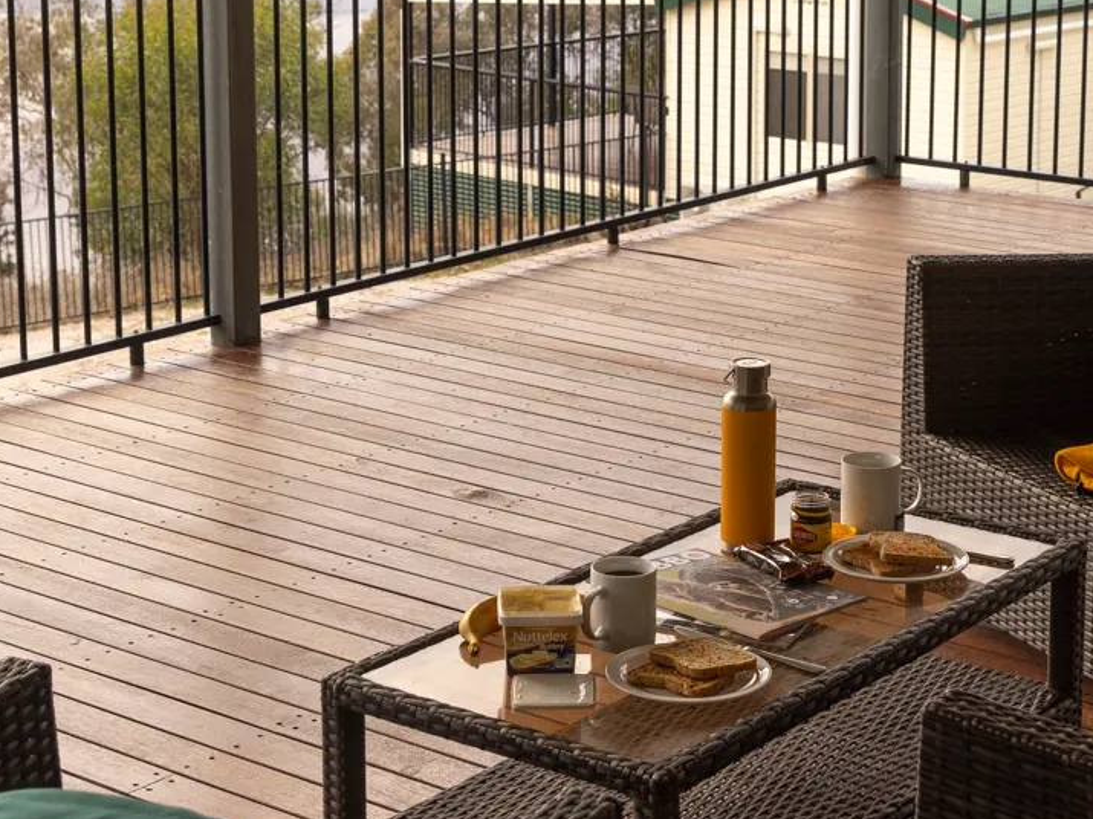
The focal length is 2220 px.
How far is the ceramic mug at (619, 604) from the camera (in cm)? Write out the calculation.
Endpoints: (620, 555), (620, 651)
Actual size ≈ 11.1 cm
Size in the image = 651 − 555 = 96 px
Distance = focal length × actual size ÷ size in the image = 2220 × 11.1 ÷ 96 = 256.7 cm
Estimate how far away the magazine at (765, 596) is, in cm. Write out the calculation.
Endpoints: (644, 557), (830, 612)
Actual size ≈ 23.9 cm
Size in the image = √((830 − 644)² + (612 − 557)²) = 194 px
Distance = focal length × actual size ÷ size in the image = 2220 × 23.9 ÷ 194 = 273.5 cm
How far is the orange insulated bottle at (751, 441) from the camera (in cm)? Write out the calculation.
Endpoints: (749, 356), (746, 544)
Actual size ≈ 24.6 cm
Size in the image = √((749 − 746)² + (544 − 356)²) = 188 px
Distance = focal length × actual size ÷ size in the image = 2220 × 24.6 ÷ 188 = 290.5 cm
